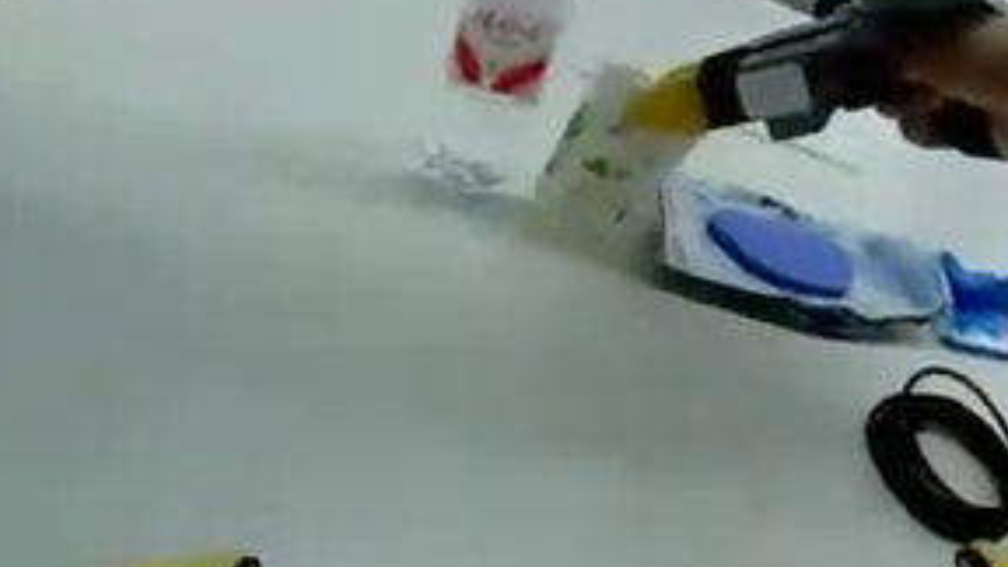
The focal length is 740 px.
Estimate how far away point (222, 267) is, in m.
0.288
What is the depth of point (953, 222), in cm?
67.7
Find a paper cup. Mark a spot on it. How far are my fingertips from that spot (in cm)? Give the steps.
Where the fingertips would meet: pixel (571, 534), depth ≈ 12.4 cm
Paper cup: pixel (603, 176), depth ≈ 37.4 cm
Forward = object depth − fingertip depth = 37.4 − 12.4 = 25.0 cm
Right of the fingertips ≈ 1.1 cm
Down from the fingertips ≈ -8.7 cm
Distance = √(forward² + right² + down²) = √(25.0² + 1.1² + (-8.7)²) = 26.5 cm
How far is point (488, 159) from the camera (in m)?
0.387
